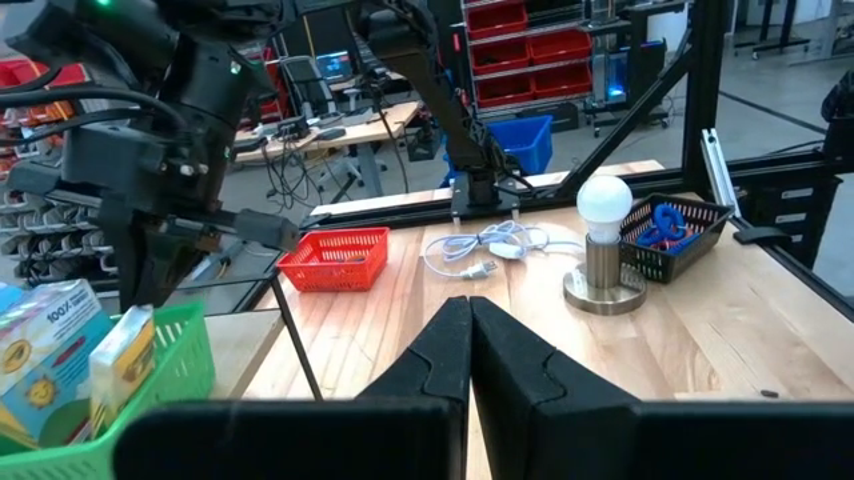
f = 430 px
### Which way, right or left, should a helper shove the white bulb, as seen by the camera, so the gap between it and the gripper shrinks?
left

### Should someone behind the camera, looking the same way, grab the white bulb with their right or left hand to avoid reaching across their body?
right

